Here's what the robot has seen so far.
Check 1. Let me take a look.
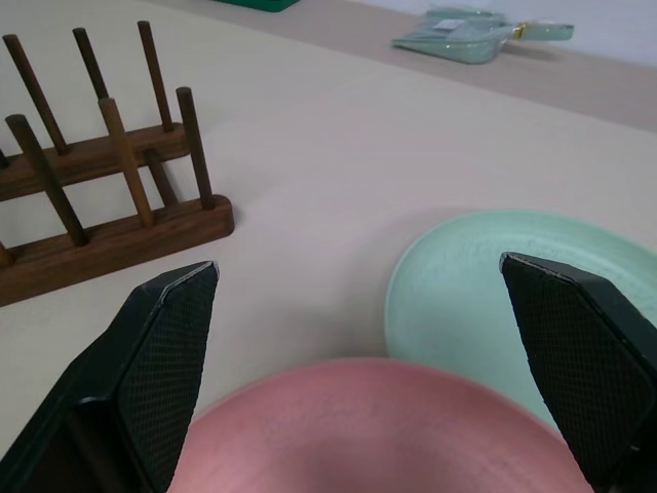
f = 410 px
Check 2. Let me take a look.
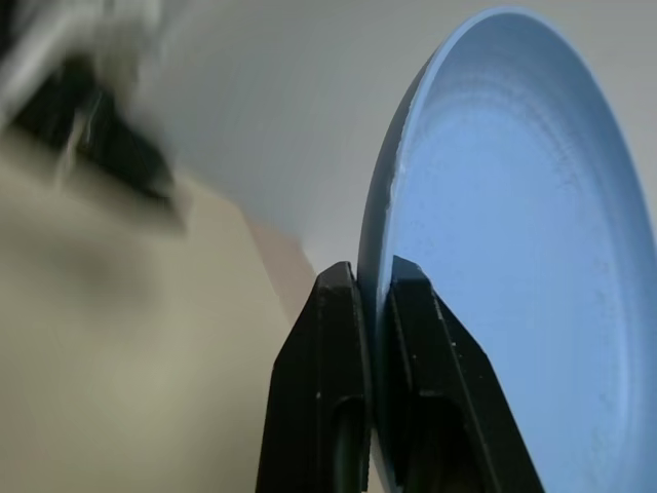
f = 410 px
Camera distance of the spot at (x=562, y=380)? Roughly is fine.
~0.16 m
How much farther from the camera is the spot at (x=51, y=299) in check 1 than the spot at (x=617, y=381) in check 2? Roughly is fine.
0.04 m
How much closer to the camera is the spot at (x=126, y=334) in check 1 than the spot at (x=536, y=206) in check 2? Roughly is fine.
0.10 m
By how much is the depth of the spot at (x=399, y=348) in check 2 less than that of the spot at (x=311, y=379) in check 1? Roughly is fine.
0.09 m
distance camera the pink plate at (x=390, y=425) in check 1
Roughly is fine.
~0.16 m
